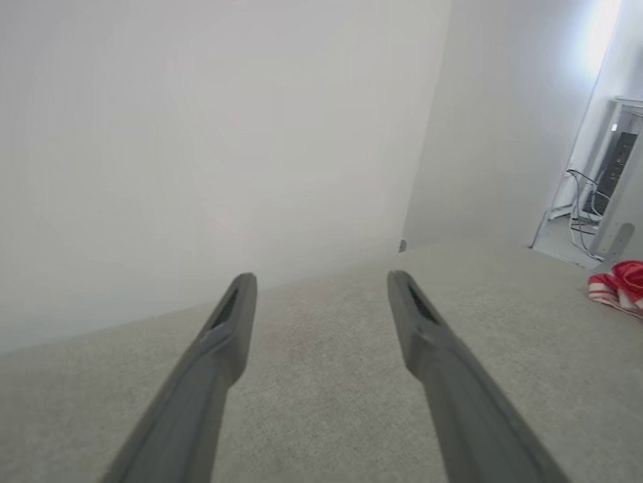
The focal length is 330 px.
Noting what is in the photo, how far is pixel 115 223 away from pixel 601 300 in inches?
23.17

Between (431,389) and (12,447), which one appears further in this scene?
(12,447)

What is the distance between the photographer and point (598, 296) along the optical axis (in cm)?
39.5

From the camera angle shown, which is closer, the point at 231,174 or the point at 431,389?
the point at 431,389

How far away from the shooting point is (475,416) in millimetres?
63

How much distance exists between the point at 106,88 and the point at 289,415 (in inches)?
14.06

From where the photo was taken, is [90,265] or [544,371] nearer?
[544,371]

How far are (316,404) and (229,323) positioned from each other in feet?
0.56

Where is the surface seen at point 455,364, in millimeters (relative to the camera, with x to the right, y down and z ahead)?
(29, 27, 72)

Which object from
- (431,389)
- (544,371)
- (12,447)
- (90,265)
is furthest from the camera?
(90,265)

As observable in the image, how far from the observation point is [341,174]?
1.872 feet

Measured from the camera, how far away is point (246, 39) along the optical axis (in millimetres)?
397

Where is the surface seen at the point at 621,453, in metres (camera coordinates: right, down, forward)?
(0.198, 0.140, 0.209)

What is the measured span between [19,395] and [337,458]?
22.3 centimetres

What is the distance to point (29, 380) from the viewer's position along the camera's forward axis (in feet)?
0.78

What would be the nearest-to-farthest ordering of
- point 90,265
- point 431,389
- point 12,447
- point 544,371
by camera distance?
point 431,389 < point 12,447 < point 544,371 < point 90,265

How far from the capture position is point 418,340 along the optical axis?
81 millimetres

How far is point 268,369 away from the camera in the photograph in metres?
0.26

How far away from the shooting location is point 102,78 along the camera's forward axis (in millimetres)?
328

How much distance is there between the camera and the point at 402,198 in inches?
27.30

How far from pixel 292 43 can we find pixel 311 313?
35.4 centimetres

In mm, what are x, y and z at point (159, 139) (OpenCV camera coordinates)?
(-190, -119, 382)

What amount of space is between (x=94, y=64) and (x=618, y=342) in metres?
0.59
